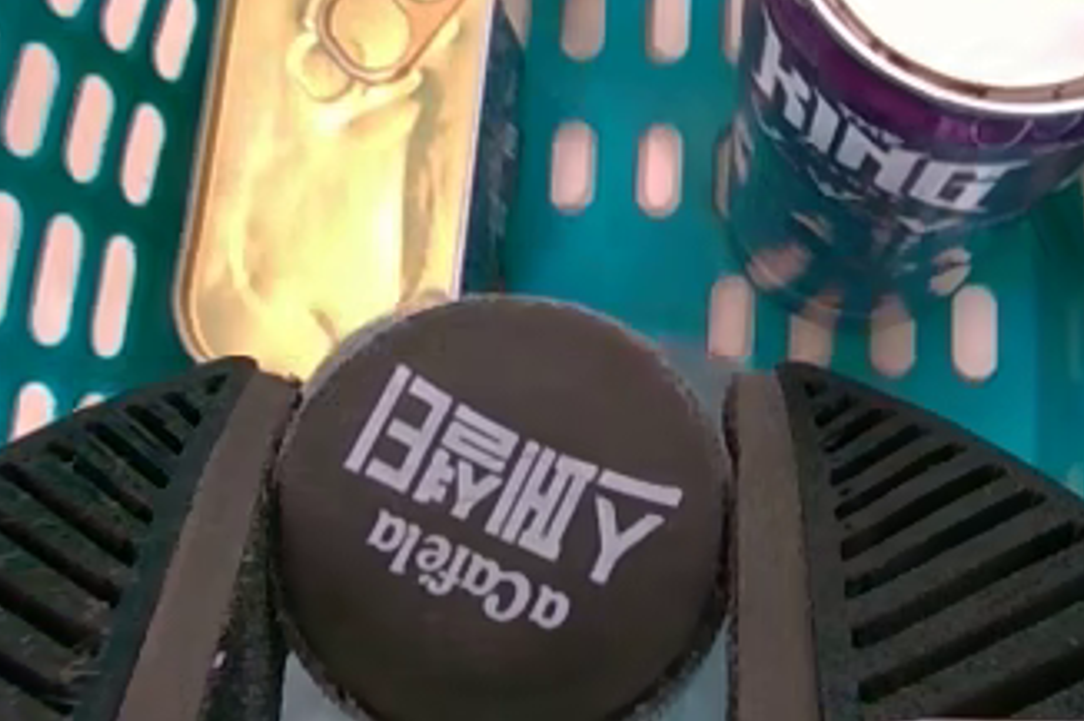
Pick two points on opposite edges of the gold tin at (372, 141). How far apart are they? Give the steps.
Physical size ≈ 5.5 cm
Edges: (203, 117), (473, 156)
Size in pixels = √((473 - 203)² + (156 - 117)²) = 273 px
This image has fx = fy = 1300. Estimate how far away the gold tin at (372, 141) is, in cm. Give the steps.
Depth = focal length · physical size / size in pixels = 1300 · 5.5 / 273 = 26.2 cm
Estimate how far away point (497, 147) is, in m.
0.270
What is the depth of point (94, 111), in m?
0.266
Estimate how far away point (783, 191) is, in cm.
20.6
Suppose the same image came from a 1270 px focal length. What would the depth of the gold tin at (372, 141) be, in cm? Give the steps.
Depth = focal length · physical size / size in pixels = 1270 · 5.5 / 273 = 25.6 cm
